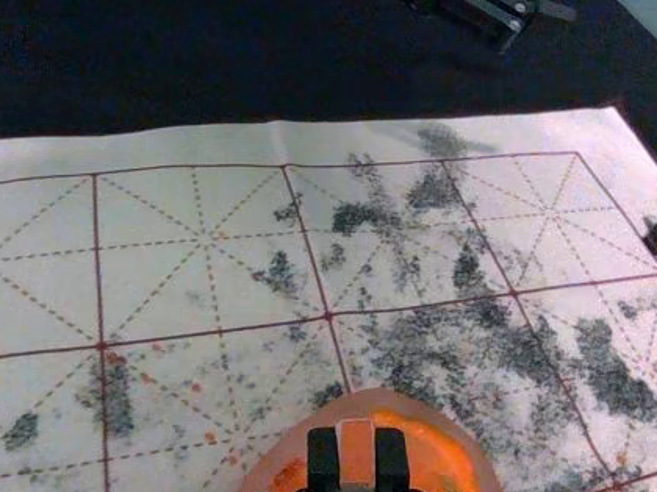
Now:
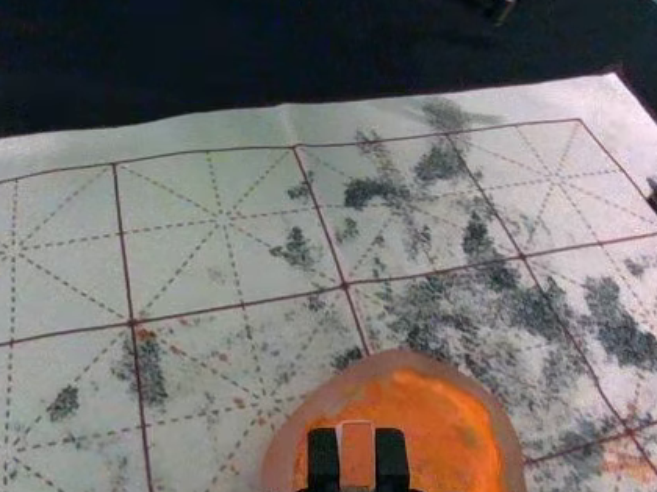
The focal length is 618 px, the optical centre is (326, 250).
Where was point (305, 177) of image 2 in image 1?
[293, 198]
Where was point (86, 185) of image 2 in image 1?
[64, 195]
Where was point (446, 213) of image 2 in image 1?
[437, 243]
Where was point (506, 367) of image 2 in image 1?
[492, 411]
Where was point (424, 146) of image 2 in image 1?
[418, 172]
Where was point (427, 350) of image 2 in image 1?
[411, 389]
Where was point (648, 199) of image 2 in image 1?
[644, 239]
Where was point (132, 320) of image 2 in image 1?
[101, 343]
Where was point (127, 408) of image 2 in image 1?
[89, 439]
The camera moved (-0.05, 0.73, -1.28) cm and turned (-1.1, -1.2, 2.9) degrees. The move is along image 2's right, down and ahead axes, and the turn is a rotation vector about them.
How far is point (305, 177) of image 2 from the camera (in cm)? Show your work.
Same point in image 1: (293, 198)
Lens distortion: small
With the camera's turn undone = (293, 198) rotated by (1.1, 1.2, -2.9) degrees = (303, 188)
Disparity in y = 188 - 177 = 11 px
Pixels from centre = 188 - 250 = -62 px
Depth = (focal length · move down - pixels from centre · move ahead) / disparity = (618 · 0.73 - (-62) · (-1.28)) / 11 = (451.14 - 79.36) / 11 = 371.78 / 11 = 33.8 cm
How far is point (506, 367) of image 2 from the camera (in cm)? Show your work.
Same point in image 1: (492, 411)
Lens distortion: small
With the camera's turn undone = (492, 411) rotated by (1.1, 1.2, -2.9) degrees = (513, 390)
Disparity in y = 390 - 367 = 23 px
Pixels from centre = 390 - 250 = 140 px
Depth = (focal length · move down - pixels from centre · move ahead) / disparity = (618 · 0.73 - 140 · (-1.28)) / 23 = (451.14 - (-179.2)) / 23 = 630.34 / 23 = 27.4 cm
